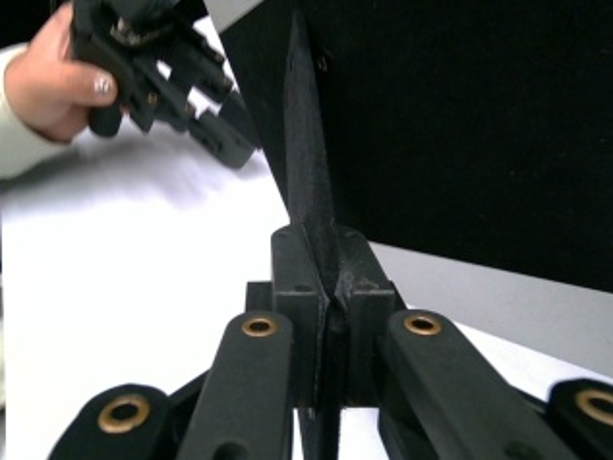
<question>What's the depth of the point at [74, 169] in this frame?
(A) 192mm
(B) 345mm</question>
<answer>B</answer>
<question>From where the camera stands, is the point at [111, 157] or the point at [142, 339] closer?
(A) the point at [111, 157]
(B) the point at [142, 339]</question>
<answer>B</answer>
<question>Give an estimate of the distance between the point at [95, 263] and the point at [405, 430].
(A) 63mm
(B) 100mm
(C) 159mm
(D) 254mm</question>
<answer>D</answer>
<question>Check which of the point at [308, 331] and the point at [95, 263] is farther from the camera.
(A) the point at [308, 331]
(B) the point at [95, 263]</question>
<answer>B</answer>
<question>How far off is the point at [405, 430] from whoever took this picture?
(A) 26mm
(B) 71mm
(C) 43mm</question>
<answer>B</answer>
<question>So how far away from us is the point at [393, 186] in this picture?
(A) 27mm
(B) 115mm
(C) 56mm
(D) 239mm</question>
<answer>B</answer>
